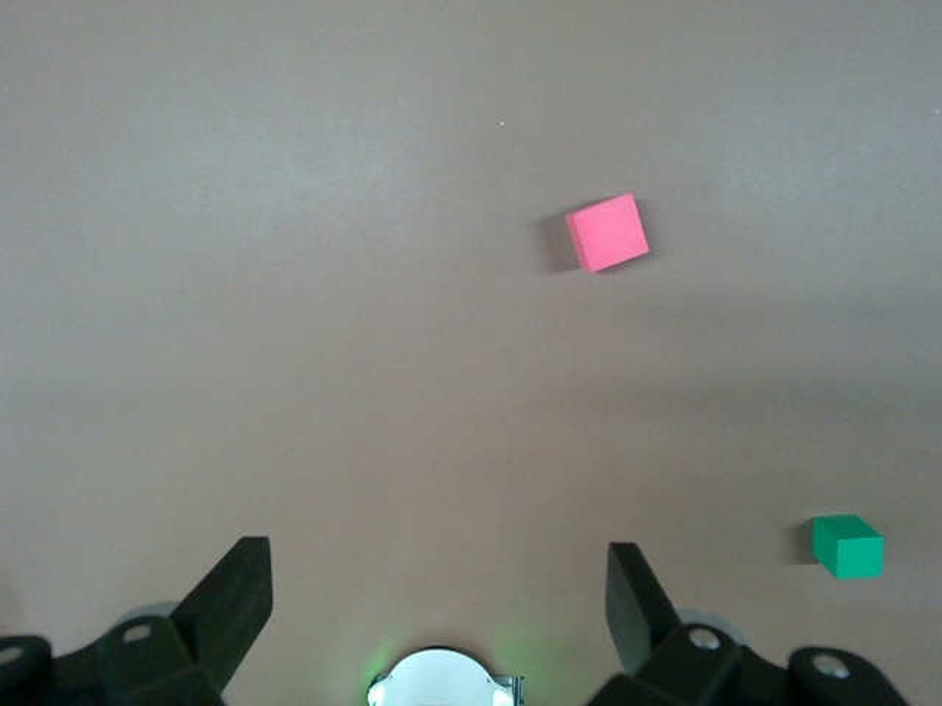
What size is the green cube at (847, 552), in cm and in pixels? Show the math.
Actual size ≈ 7.1 cm
Endpoints: (847, 515), (847, 578)
Apparent size = 578 - 515 = 63 px
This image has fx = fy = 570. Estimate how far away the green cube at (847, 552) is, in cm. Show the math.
Distance = focal length * actual size / apparent size = 570 * 7.1 / 63 = 64.2 cm
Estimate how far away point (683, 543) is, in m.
0.684
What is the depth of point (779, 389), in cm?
63.7
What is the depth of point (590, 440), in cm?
65.9
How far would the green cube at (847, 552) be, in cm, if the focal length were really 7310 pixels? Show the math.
Distance = focal length * actual size / apparent size = 7310 * 7.1 / 63 = 823.8 cm
